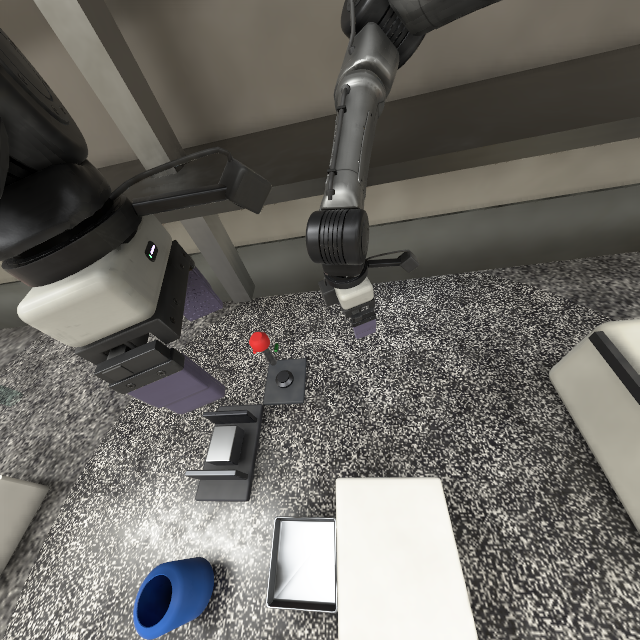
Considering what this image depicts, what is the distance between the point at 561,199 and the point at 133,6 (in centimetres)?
156.5

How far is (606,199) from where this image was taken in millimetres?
1117

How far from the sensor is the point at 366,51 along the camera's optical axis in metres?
0.334

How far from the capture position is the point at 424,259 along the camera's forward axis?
4.546ft

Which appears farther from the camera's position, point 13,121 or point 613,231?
point 613,231

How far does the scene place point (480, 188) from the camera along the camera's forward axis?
1.108 meters

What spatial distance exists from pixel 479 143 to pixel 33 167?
0.540 meters

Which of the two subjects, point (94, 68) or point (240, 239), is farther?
point (240, 239)

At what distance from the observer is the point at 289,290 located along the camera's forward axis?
1.589 m

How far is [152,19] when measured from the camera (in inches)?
21.82

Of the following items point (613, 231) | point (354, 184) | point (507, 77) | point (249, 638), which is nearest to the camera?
point (354, 184)

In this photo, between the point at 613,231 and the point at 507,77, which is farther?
the point at 613,231

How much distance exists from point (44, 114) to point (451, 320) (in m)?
0.851

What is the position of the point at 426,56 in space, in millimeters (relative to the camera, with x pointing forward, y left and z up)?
(590, -245, 606)

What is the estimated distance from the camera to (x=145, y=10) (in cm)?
54.5

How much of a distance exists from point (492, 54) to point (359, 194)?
2.007 feet

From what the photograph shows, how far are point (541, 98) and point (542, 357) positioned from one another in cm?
56.6

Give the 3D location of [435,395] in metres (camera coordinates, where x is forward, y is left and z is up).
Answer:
(0.652, -0.294, -0.192)

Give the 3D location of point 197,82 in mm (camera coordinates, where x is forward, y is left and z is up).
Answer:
(632, 302, 585)

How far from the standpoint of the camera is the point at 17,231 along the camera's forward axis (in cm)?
11.3

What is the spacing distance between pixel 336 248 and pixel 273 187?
0.751ft

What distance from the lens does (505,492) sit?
51.2 cm

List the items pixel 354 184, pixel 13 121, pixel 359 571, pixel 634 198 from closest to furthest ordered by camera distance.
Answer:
pixel 13 121 < pixel 354 184 < pixel 359 571 < pixel 634 198
